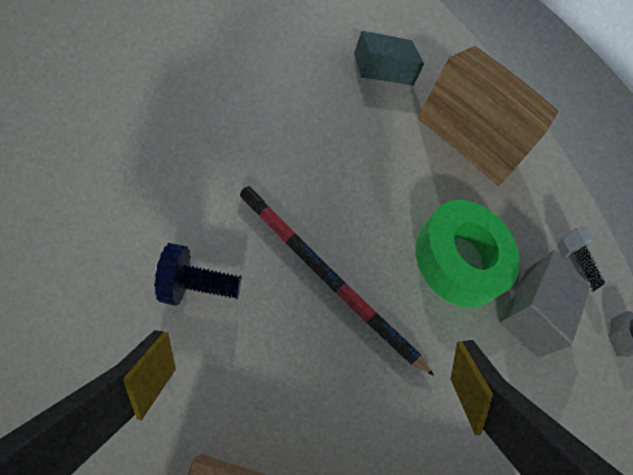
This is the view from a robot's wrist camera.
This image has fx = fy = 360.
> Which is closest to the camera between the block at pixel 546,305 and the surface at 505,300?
Going with the block at pixel 546,305.
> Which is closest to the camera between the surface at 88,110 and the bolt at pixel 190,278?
Going with the bolt at pixel 190,278.
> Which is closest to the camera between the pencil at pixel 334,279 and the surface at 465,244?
Going with the pencil at pixel 334,279.
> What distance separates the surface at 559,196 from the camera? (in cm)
27 centimetres, roughly.
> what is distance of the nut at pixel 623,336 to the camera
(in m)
That's 0.19 metres.
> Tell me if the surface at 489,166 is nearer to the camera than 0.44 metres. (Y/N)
Y
